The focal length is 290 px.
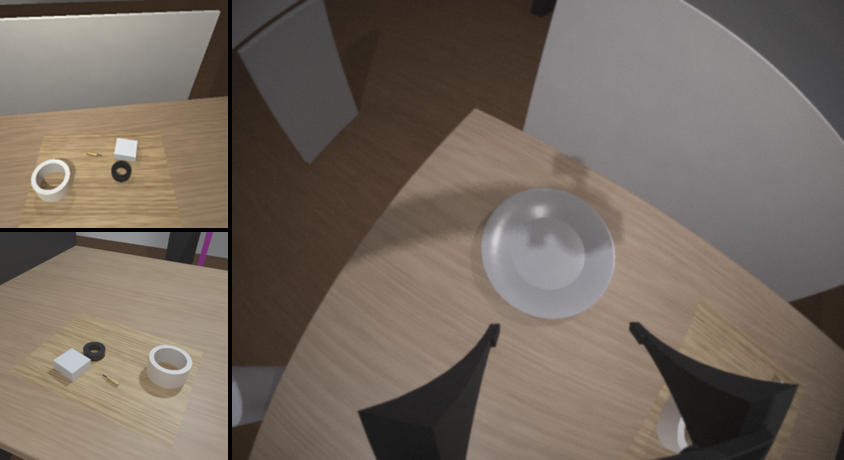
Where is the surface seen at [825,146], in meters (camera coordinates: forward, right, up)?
(0.406, 0.640, 0.186)

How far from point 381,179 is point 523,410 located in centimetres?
139.7

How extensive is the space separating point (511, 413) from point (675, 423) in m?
0.207

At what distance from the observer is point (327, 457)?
0.723ft

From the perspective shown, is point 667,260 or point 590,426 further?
point 667,260

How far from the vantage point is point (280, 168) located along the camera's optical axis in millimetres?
1243

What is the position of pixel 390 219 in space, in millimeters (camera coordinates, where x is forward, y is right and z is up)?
(360, -197, 15)

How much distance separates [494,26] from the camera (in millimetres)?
2058

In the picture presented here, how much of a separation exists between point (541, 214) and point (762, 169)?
1.933 ft

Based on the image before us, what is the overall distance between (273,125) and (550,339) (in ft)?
7.295

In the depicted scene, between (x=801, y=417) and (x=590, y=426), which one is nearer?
(x=590, y=426)

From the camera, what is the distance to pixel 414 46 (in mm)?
1799

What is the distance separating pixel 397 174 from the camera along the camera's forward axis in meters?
1.383

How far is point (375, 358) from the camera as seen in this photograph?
0.291m

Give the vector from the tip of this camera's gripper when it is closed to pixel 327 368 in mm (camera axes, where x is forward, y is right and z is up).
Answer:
(125, -275, -121)

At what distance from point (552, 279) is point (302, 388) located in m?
0.366

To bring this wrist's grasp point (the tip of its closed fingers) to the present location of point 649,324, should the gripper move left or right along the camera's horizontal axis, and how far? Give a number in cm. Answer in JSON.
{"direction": "right", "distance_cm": 14.1}

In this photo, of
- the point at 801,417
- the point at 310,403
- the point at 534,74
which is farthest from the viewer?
the point at 534,74

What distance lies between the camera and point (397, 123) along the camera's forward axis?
1.501m

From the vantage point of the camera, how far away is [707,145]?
613 millimetres

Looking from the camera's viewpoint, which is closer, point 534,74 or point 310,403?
point 310,403

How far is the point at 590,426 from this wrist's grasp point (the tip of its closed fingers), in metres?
0.261

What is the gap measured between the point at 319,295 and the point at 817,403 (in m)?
1.806

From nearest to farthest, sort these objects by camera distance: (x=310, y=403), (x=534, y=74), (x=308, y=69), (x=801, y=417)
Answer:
1. (x=310, y=403)
2. (x=801, y=417)
3. (x=308, y=69)
4. (x=534, y=74)

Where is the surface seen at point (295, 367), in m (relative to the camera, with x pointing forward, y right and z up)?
(0.256, -0.311, -0.176)

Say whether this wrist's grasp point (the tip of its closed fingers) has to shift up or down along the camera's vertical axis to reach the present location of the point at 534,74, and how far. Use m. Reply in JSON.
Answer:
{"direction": "up", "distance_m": 1.146}

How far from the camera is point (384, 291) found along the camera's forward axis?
0.324 meters
